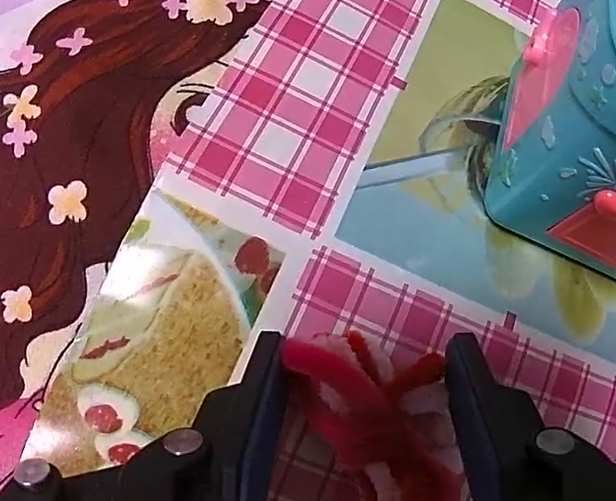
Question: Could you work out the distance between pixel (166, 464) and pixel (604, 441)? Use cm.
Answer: roughly 13.5 cm

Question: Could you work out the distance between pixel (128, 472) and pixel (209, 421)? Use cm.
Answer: roughly 2.1 cm

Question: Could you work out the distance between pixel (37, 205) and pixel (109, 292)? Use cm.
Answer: roughly 3.3 cm

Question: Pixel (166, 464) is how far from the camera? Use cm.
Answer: roughly 7.6 cm

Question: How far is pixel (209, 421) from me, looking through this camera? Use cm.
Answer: roughly 9.1 cm

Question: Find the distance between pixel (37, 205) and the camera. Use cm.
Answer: roughly 12.8 cm

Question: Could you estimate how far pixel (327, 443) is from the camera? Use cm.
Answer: roughly 12.6 cm

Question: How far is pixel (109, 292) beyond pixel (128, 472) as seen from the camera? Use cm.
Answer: roughly 5.3 cm

